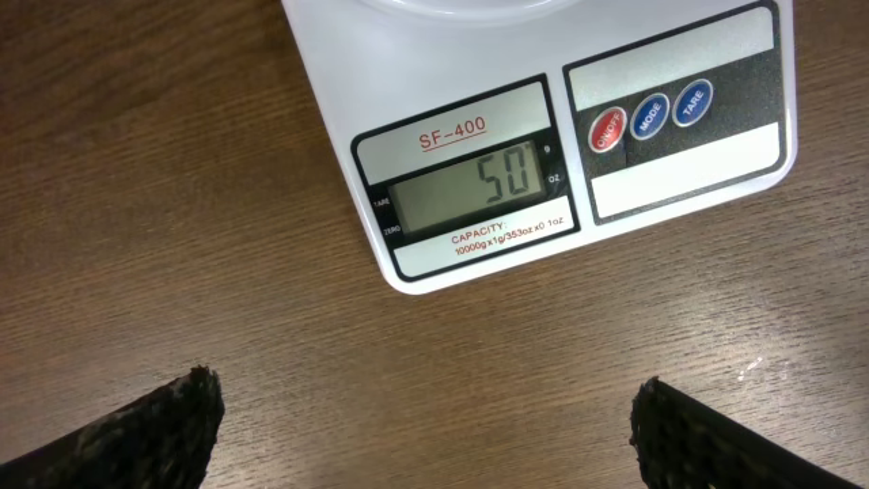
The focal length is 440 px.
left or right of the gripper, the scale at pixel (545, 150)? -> Right.
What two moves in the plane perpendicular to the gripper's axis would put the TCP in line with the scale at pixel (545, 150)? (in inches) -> 1.5 in to the right / 1.4 in up.
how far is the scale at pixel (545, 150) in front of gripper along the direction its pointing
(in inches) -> 3.1 in.
